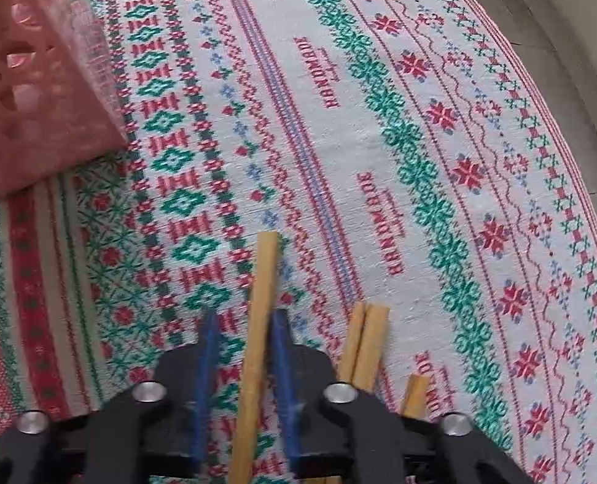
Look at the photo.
**Question:** Let me know the depth of the patterned tablecloth at <371, 31>.
a: 0.166 m
b: 0.091 m
**Answer:** a

**Question:** How far does pixel <457, 31> lie from the point of view of this shot?
a: 0.176 m
b: 0.061 m
c: 0.124 m
d: 0.087 m
**Answer:** a

**Question:** closer to camera: pixel <448, 267> or pixel <78, 53>?
a: pixel <448, 267>
b: pixel <78, 53>
**Answer:** b

**Question:** Report the point-to-point distance between pixel <448, 267> and the patterned tablecloth at <371, 31>.
a: 0.118 m
b: 0.243 m
c: 0.057 m
d: 0.028 m
**Answer:** a

